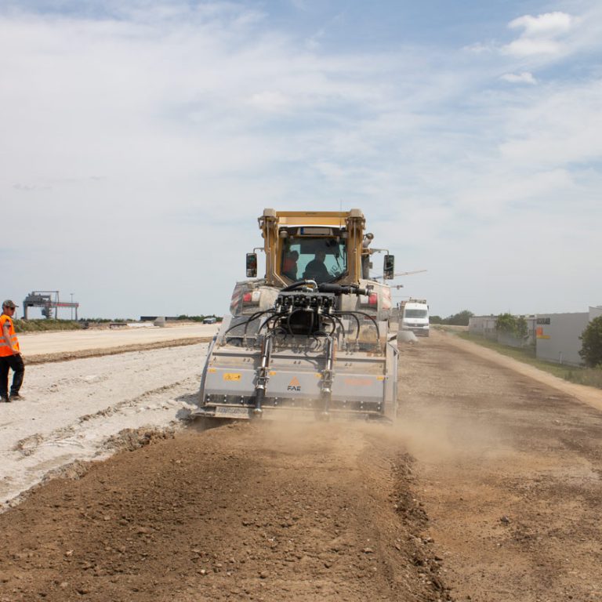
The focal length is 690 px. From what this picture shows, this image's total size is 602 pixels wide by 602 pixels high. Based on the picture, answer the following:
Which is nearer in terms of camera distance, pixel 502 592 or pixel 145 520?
pixel 502 592

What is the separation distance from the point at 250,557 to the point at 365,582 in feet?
2.67

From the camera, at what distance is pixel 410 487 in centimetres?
695

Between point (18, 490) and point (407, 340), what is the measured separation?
109 feet

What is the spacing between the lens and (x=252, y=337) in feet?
33.3

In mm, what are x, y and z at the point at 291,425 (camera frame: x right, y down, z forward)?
(-123, 1555, 8688)

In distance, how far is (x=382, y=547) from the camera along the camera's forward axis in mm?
4957

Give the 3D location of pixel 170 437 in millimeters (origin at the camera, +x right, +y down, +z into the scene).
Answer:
(-1671, 1751, 8883)

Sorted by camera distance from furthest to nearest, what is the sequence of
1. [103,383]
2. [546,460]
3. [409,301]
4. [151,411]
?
[409,301]
[103,383]
[151,411]
[546,460]

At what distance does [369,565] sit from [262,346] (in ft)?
17.3

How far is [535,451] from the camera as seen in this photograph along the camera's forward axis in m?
8.95

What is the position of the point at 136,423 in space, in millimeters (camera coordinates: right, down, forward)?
(-2391, 1786, 10102)

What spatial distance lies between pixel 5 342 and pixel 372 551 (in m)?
8.64

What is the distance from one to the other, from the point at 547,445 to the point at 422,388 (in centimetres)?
670

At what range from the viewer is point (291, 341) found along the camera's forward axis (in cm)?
1009

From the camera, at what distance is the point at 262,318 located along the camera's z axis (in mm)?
10883

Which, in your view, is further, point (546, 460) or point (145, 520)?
point (546, 460)

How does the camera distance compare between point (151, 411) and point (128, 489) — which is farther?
point (151, 411)

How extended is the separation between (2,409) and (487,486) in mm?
7557

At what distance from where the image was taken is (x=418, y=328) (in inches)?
1714

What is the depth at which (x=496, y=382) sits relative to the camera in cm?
1844

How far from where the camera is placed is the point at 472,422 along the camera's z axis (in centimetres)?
1116

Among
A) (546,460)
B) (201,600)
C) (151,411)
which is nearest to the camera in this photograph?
(201,600)
